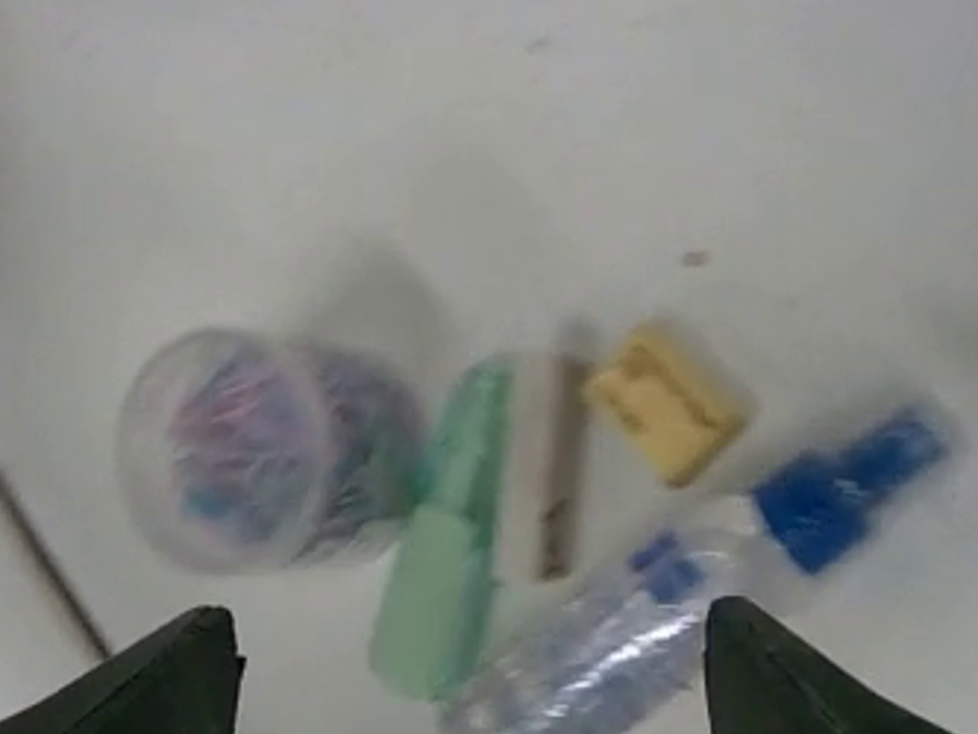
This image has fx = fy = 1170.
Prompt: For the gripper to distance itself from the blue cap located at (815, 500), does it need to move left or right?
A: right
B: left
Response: B

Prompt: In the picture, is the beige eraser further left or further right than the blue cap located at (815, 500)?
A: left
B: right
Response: A

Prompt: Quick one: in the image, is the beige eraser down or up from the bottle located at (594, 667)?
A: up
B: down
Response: A

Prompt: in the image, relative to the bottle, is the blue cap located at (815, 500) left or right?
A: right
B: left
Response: A

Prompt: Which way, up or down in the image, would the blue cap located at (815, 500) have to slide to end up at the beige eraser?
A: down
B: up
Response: B

